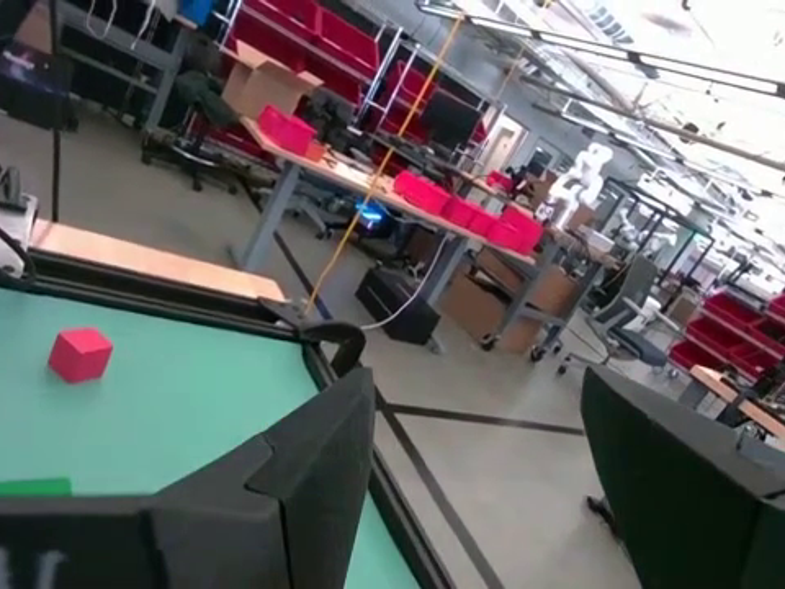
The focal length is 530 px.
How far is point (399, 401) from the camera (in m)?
2.423
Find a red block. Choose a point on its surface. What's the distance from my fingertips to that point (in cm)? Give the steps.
Where the fingertips would meet: pixel (478, 387), depth ≈ 10.9 cm
Red block: pixel (82, 350), depth ≈ 38.6 cm
Forward = object depth - fingertip depth = 38.6 - 10.9 = 27.7 cm
Right of the fingertips ≈ -26.5 cm
Down from the fingertips ≈ 2.1 cm
Distance = √(forward² + right² + down²) = √(27.7² + (-26.5)² + 2.1²) = 38.4 cm
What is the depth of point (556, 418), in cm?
316.4
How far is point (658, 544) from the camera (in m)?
0.078
